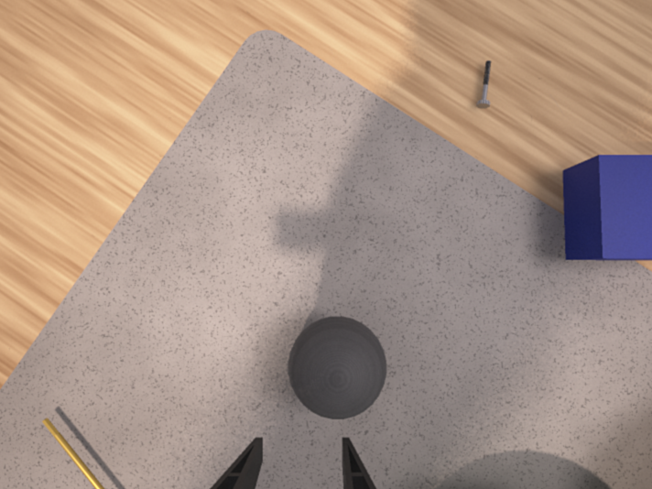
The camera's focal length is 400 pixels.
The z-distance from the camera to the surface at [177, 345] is 0.220 m.
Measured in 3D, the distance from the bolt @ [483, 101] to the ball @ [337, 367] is 0.161 m.
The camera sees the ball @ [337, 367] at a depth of 0.172 m.
